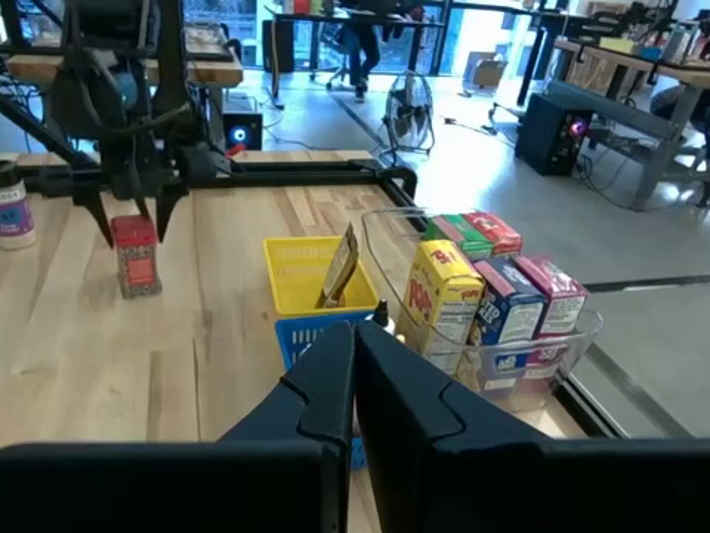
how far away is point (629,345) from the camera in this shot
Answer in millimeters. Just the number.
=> 1991
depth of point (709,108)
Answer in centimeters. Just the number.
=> 293.4
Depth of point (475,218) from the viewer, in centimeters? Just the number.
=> 56.1
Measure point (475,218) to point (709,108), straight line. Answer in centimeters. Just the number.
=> 315.9
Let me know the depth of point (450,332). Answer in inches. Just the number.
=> 18.7
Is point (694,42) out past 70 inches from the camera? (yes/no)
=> yes
